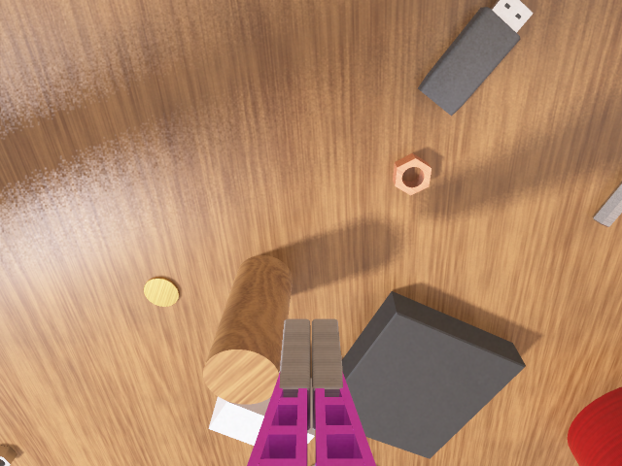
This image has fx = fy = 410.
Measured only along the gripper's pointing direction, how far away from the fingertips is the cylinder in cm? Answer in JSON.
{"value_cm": 1.2}
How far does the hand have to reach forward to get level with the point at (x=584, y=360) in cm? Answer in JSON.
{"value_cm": 7.1}
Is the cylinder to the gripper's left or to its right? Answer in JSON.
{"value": "left"}
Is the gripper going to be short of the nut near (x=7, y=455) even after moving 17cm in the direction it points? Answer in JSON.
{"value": false}
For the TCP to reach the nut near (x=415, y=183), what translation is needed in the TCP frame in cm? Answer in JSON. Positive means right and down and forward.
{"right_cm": 5.1, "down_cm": -4.1, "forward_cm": 6.4}
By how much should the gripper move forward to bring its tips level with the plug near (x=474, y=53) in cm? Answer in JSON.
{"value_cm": 5.8}
